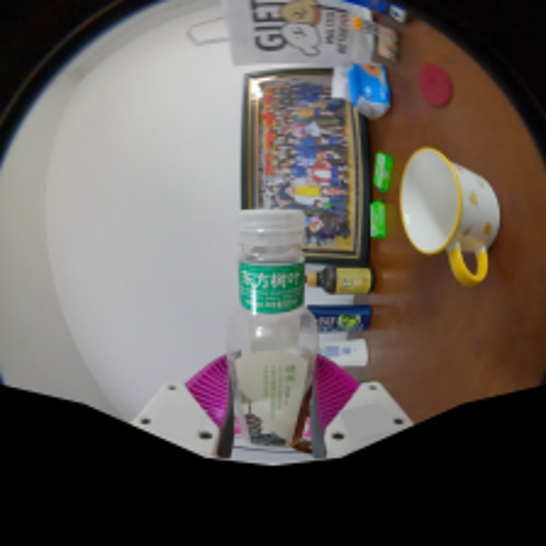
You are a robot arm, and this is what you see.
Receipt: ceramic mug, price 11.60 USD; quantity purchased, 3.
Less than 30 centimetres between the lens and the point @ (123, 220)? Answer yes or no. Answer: no
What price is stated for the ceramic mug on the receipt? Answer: 11.60 USD
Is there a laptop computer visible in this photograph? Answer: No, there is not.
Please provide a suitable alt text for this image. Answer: A gripper holds a clear plastic bottle near a brown table bearing a mug, a framed group photograph and various small items.
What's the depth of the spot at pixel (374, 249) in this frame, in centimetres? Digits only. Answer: 48.8
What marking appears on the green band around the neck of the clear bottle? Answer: The green band bears white Chinese characters.
